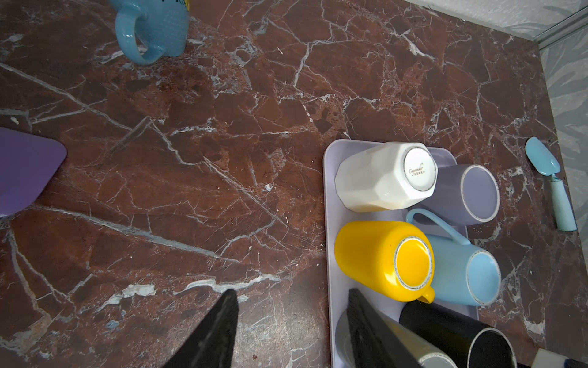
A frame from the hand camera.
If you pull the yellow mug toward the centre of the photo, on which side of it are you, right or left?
Left
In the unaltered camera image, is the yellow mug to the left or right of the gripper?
Right
